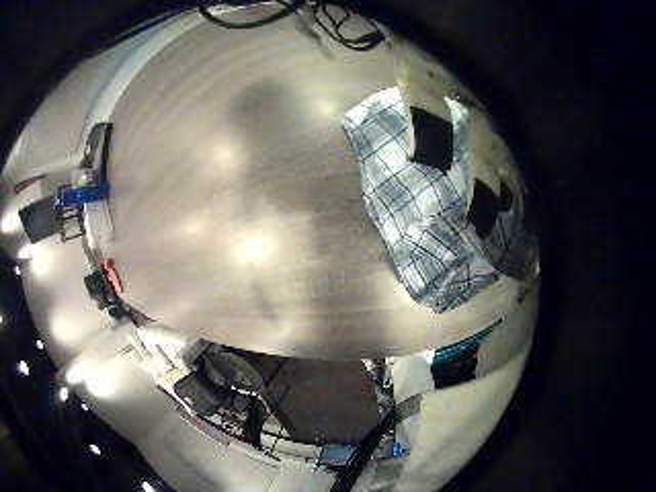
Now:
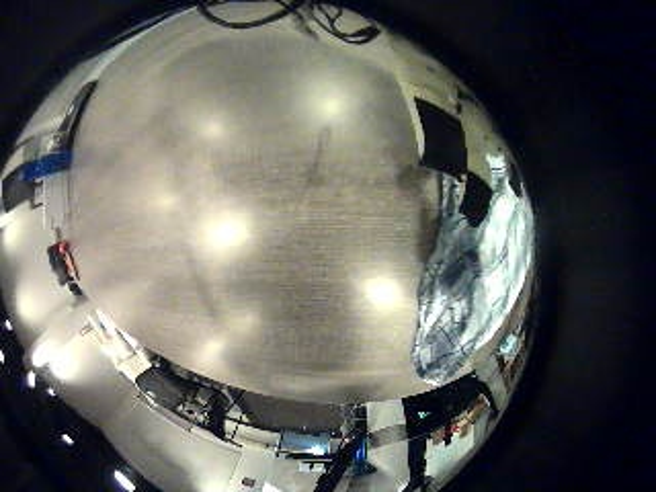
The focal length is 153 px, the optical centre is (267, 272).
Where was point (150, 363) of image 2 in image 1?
[189, 370]
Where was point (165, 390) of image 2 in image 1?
[201, 398]
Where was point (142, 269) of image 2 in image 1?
[185, 252]
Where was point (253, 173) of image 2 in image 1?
[243, 174]
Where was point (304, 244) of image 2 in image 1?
[275, 203]
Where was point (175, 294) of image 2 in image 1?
[208, 262]
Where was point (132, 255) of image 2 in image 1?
[177, 244]
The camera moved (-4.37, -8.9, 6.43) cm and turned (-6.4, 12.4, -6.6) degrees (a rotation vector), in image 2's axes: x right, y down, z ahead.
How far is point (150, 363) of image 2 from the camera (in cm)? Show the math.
Match in image 1: (189, 370)
Lens distortion: too large to triangulate
Depth by eye ≈ 84.4 cm
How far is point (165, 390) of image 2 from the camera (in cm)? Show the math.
Match in image 1: (201, 398)
Lens distortion: too large to triangulate
Depth by eye ≈ 86.3 cm
